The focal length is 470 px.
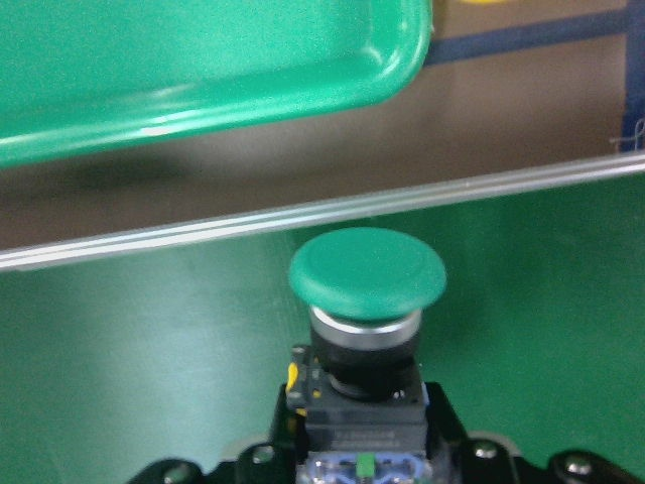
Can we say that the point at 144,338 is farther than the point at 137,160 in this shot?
No

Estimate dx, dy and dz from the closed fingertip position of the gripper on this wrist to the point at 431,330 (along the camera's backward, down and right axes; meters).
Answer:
(-0.010, -0.026, 0.027)

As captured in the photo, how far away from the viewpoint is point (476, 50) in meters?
0.203

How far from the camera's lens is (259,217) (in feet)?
0.576

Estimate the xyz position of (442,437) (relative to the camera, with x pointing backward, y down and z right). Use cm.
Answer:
(-12.4, 5.1, 3.1)

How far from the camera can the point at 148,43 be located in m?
0.205

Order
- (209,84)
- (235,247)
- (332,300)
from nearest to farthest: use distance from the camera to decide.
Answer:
1. (332,300)
2. (235,247)
3. (209,84)

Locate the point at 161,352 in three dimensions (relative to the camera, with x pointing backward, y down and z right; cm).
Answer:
(-17.7, 4.2, -6.1)

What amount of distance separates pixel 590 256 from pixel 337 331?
94 mm

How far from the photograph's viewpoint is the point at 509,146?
21.7cm

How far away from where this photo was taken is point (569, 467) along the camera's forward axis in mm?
103

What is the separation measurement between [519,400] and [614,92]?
141 millimetres

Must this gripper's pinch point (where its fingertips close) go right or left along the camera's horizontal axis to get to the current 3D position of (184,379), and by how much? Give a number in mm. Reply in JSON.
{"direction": "left", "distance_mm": 66}

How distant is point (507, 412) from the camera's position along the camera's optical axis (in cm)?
18.0

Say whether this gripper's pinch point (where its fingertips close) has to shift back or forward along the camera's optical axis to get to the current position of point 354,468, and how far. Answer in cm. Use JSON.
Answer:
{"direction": "back", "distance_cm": 2.8}

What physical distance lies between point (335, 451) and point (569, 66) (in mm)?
186

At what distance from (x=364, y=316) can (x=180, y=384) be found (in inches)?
3.74

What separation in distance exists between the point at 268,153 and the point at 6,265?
0.114 m

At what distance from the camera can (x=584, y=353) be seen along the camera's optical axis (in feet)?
0.560

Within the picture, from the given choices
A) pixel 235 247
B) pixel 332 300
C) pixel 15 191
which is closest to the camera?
pixel 332 300

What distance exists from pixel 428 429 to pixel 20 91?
22.3 cm

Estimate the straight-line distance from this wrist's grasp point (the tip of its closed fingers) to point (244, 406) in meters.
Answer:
0.050

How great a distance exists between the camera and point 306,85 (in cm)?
19.3

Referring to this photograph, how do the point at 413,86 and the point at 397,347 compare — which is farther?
the point at 413,86

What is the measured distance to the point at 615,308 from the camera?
16.5cm

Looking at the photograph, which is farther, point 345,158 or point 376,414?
point 345,158

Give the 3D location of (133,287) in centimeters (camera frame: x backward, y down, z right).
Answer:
(-16.8, 1.6, -6.9)
